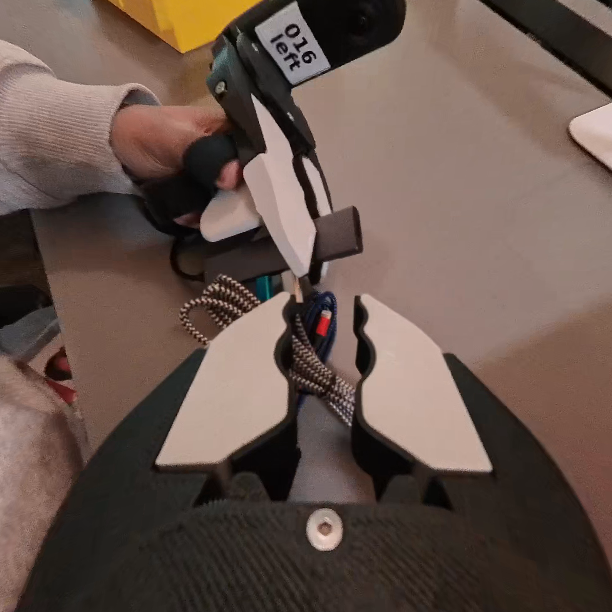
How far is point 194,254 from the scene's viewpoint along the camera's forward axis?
240 millimetres

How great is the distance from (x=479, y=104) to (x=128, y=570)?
1.423 feet

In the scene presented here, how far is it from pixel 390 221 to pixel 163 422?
23.1cm

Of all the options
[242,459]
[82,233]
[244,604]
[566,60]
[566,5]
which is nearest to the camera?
[244,604]

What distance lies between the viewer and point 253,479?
60 millimetres

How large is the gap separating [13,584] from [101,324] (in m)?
0.134

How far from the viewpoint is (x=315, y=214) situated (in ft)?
0.569

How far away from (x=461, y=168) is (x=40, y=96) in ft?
1.037

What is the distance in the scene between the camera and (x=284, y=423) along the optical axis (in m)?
0.072

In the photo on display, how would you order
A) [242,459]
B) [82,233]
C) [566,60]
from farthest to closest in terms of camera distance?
[566,60] → [82,233] → [242,459]

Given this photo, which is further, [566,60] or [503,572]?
[566,60]

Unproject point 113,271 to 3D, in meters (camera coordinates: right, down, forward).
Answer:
(-0.134, -0.024, 0.232)

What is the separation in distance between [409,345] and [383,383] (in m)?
0.021

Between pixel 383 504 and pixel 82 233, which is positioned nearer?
pixel 383 504

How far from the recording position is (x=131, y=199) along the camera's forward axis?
0.865 feet

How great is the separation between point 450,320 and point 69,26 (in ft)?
1.620

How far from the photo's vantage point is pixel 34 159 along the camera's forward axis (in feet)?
0.694

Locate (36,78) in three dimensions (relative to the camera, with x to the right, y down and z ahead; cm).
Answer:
(-16.5, -14.0, 20.9)

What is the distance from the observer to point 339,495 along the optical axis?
0.556 ft

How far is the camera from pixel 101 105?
0.672 feet

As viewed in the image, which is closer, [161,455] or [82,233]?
[161,455]

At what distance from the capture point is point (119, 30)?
364 millimetres

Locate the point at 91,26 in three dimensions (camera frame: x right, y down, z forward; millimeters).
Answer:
(-229, -302, 364)
